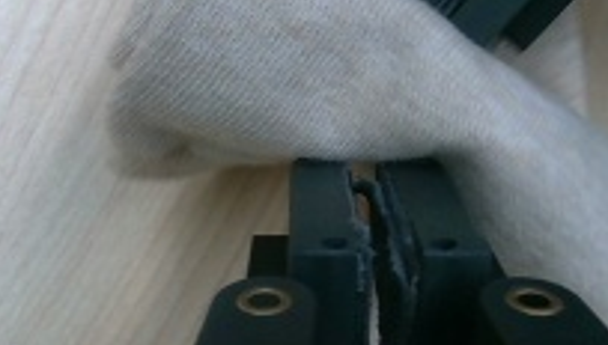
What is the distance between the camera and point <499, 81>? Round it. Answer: ~9 cm
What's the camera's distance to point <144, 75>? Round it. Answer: ~9 cm
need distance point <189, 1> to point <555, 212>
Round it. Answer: ~6 cm
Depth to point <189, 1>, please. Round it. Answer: ~8 cm
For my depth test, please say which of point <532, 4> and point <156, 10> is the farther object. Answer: Point <532, 4>
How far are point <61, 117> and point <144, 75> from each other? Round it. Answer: ~5 cm
